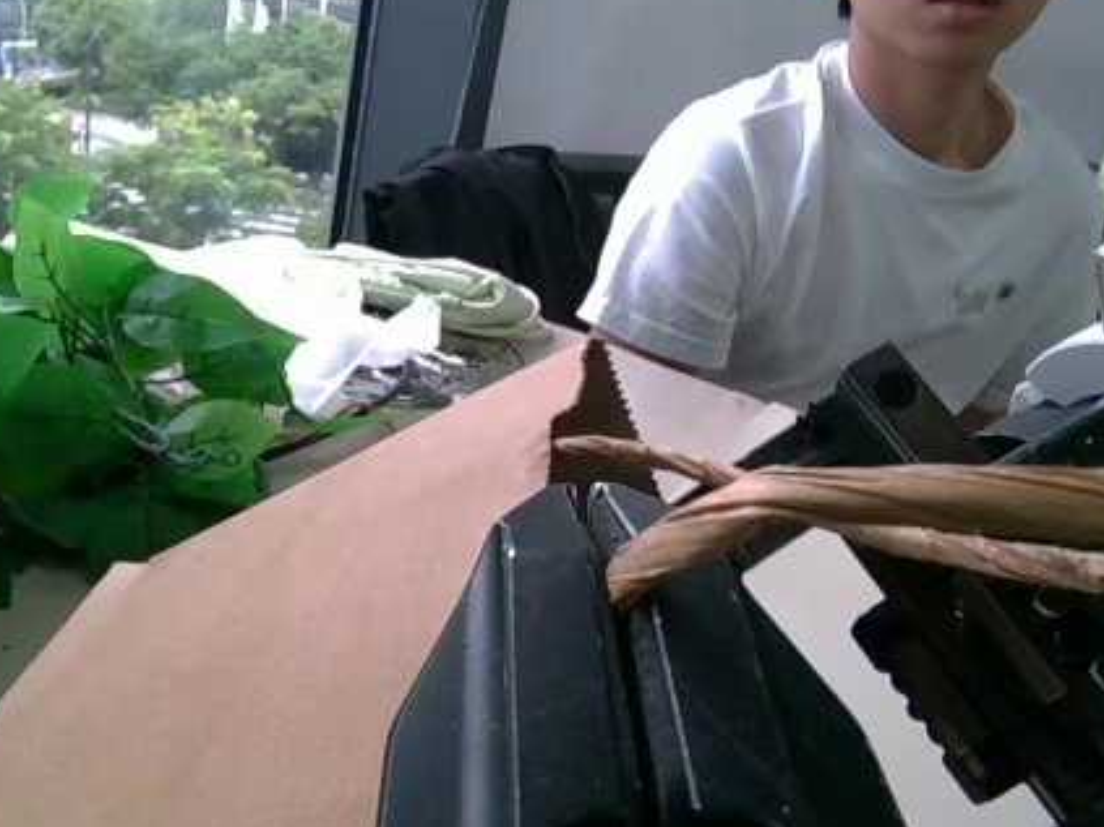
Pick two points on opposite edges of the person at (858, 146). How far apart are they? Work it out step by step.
Physical size ≈ 36.7 cm
Edge pixels: (658, 138), (1081, 156)
Size in the image = √((1081 − 658)² + (156 − 138)²) = 423 px
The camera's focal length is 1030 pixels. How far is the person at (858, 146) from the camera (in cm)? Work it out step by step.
Distance from the camera = focal length × physical size / size in the image = 1030 × 36.7 / 423 = 89.4 cm
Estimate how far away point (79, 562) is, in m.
0.416
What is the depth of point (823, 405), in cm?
13.9
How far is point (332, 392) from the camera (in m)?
0.527
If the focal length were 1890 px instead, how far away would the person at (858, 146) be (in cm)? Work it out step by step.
Distance from the camera = focal length × physical size / size in the image = 1890 × 36.7 / 423 = 164.0 cm
